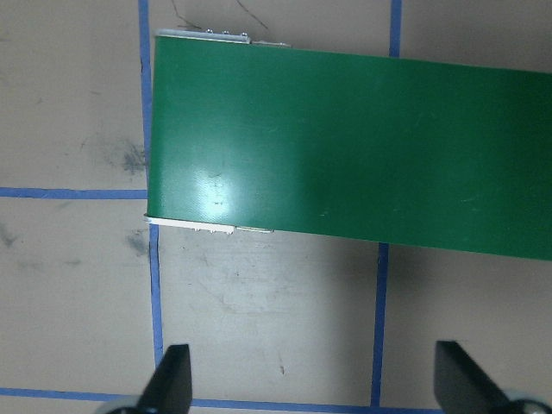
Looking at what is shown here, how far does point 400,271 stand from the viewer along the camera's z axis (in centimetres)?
42.3

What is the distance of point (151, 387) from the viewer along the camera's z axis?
0.116 metres

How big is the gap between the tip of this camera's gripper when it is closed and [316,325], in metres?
0.288

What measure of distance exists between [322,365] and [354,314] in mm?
70

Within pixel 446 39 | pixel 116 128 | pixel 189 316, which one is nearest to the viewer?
pixel 446 39

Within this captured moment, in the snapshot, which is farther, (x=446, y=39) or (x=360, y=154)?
(x=446, y=39)

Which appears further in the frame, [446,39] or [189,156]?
[446,39]

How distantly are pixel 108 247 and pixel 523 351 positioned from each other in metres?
0.464

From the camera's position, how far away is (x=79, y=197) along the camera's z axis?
0.430 metres

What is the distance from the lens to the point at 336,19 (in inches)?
15.25

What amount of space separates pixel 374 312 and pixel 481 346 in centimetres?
12.1

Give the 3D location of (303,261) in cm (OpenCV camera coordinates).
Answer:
(2.5, 6.0, 42.7)

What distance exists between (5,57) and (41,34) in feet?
0.153

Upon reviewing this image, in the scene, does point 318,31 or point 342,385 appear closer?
point 318,31

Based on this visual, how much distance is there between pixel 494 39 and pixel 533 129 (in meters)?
0.108

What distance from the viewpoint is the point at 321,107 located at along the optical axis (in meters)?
0.337

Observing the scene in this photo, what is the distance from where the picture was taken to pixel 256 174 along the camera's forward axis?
34.7 cm

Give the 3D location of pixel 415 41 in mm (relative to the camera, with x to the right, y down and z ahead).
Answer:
(131, -160, 387)

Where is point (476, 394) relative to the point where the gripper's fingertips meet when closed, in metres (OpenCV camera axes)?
(0.044, -0.005, -0.047)

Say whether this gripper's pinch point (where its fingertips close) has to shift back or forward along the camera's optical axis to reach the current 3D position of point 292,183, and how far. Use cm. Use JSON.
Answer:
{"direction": "forward", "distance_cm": 18.6}

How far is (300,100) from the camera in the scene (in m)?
0.337

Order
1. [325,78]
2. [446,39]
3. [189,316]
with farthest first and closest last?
1. [189,316]
2. [446,39]
3. [325,78]

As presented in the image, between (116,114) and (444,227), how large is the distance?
33.9 centimetres

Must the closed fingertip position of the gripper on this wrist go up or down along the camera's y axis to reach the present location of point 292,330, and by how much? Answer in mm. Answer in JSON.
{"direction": "down", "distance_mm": 79}

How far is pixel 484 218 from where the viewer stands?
344 millimetres

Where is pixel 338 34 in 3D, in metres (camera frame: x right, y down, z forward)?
(0.057, -0.168, 0.389)

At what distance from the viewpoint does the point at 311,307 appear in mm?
435
